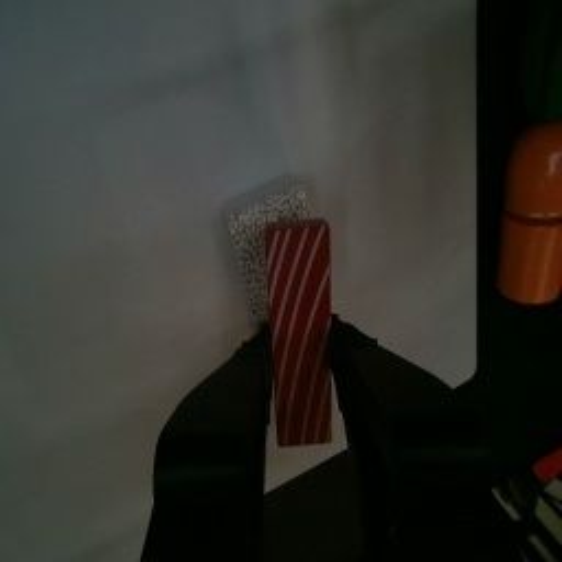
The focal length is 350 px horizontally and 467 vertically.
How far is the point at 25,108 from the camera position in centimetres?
13.2

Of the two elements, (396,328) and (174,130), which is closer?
(174,130)

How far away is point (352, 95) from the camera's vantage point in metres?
0.16

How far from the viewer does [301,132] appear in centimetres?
15.8

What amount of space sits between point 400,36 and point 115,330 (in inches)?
6.65

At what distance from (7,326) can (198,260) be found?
8.7 centimetres

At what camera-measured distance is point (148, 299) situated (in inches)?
6.48

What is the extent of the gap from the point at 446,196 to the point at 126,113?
160mm

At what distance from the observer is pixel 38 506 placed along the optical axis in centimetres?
18.6

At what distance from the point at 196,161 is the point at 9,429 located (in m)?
0.14

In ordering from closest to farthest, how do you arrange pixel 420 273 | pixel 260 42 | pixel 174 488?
1. pixel 174 488
2. pixel 260 42
3. pixel 420 273

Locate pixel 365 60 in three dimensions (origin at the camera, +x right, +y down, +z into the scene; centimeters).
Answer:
(3.8, -7.6, 15.5)

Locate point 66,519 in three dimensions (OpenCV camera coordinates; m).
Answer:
(-0.122, 0.100, 0.192)

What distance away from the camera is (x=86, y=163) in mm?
142

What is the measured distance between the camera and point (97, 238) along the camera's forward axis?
0.15 meters

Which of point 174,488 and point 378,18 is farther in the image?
point 378,18

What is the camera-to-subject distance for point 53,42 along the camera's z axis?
12.8 cm
